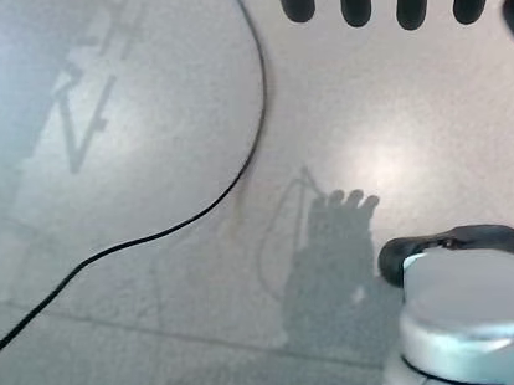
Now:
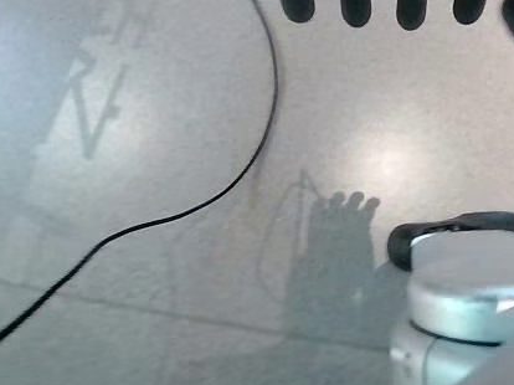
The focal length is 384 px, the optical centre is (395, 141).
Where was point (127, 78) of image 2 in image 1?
[114, 90]
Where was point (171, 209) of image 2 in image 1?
[158, 225]
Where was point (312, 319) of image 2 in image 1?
[303, 336]
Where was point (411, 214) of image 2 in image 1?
[403, 227]
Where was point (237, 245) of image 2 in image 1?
[227, 261]
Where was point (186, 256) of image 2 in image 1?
[175, 272]
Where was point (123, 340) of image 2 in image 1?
[111, 359]
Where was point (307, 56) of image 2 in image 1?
[297, 66]
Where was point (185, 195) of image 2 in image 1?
[173, 210]
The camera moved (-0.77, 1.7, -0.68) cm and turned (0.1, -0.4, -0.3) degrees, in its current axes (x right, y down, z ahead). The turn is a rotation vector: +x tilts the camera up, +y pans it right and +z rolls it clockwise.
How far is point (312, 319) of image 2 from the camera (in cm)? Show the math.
Same point in image 1: (303, 336)
Lens distortion: small
With the camera's turn undone = (303, 336) rotated by (-0.1, 0.4, 0.3) degrees = (305, 336)
Disparity in y = 336 - 319 = 17 px
Pixels from centre = 336 - 141 = 195 px
Depth = (focal length * move down - pixels from centre * move ahead) / disparity = (384 * 1.7 - 195 * (-0.68)) / 17 = (652.8 - (-132.6)) / 17 = 785.4 / 17 = 46.2 cm
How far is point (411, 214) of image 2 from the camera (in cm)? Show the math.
Same point in image 1: (403, 227)
Lens distortion: small
With the camera's turn undone = (403, 227) rotated by (-0.1, 0.4, 0.3) degrees = (405, 228)
Disparity in y = 228 - 214 = 14 px
Pixels from centre = 228 - 141 = 87 px
Depth = (focal length * move down - pixels from centre * move ahead) / disparity = (384 * 1.7 - 87 * (-0.68)) / 14 = (652.8 - (-59.16)) / 14 = 711.96 / 14 = 50.9 cm
